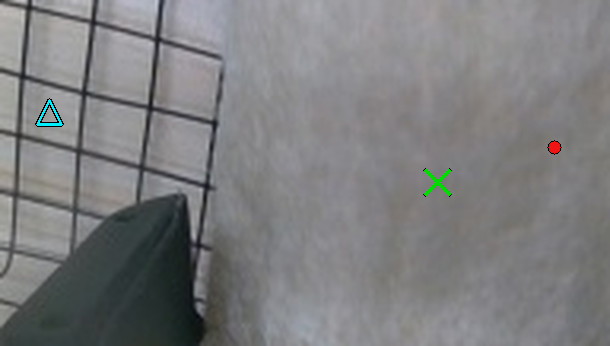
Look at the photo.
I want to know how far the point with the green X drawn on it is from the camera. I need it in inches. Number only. 2.5
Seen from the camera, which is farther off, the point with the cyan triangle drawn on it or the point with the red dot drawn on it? point with the cyan triangle drawn on it
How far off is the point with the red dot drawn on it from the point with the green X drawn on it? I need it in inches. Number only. 0.5
